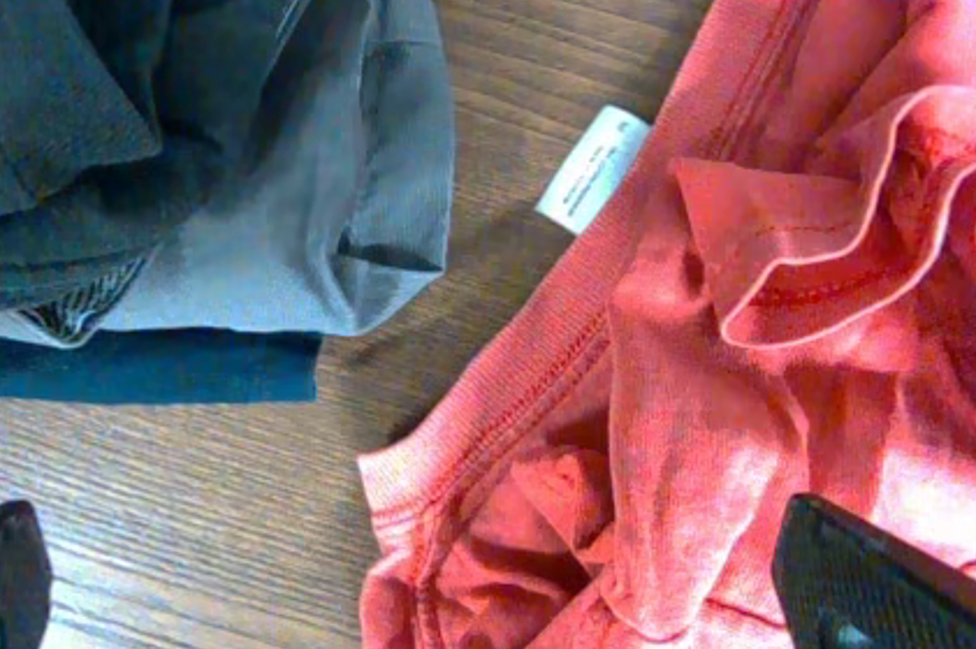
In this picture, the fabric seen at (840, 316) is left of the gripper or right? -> It's right for the fabric seen at (840, 316).
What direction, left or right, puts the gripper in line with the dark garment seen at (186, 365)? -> Left, as far as I can tell.
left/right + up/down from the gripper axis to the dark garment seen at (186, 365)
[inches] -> Move the gripper 2.1in left and 1.0in down.
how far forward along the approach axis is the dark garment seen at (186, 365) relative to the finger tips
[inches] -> Around 3.1in forward.
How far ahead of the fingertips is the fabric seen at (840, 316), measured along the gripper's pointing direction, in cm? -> About 5.8cm.
